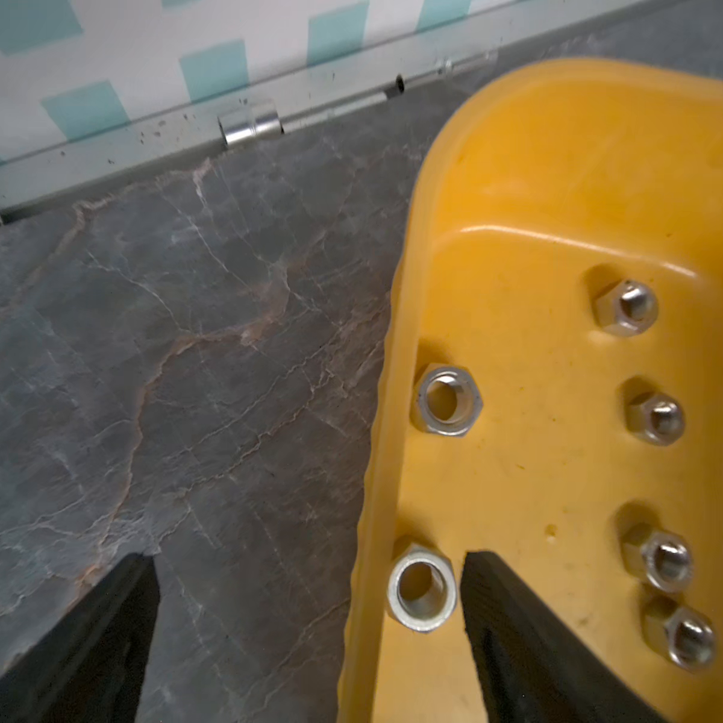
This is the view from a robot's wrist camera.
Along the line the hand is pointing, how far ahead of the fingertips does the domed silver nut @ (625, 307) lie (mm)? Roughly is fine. 89 mm
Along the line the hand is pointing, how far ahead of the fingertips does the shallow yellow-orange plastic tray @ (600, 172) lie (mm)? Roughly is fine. 87 mm
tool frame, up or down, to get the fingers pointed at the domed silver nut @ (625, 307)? up
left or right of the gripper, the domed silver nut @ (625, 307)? right
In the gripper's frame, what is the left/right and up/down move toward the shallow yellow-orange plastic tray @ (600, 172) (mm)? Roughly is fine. 102 mm right, 77 mm up
